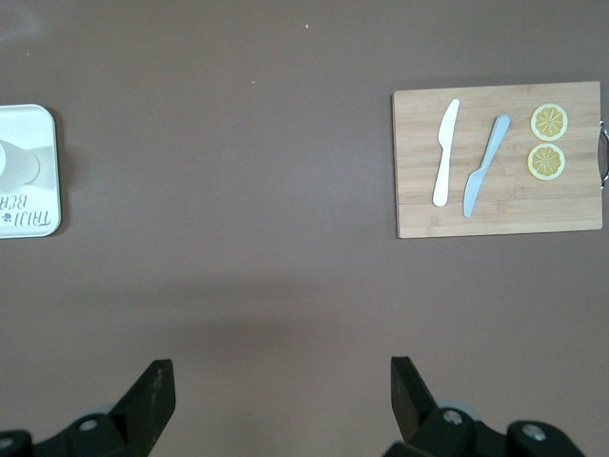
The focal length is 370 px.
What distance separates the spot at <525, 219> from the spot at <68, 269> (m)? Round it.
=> 0.77 m
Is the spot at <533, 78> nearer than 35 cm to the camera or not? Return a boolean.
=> false
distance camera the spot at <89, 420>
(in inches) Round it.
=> 4 in
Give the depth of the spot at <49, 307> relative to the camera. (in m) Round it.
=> 0.63 m
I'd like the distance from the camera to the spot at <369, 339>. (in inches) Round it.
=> 24 in
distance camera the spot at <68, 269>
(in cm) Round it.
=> 63 cm
